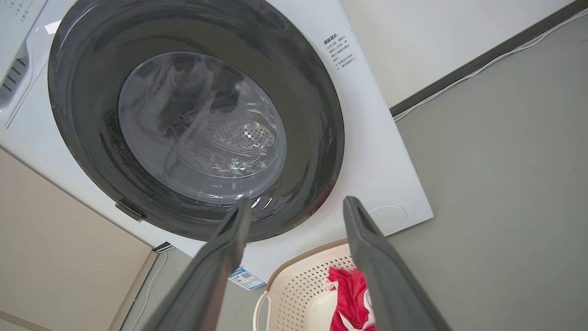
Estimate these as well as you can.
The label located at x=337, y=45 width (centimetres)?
3.3 cm.
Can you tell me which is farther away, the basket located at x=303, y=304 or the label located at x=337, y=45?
The basket.
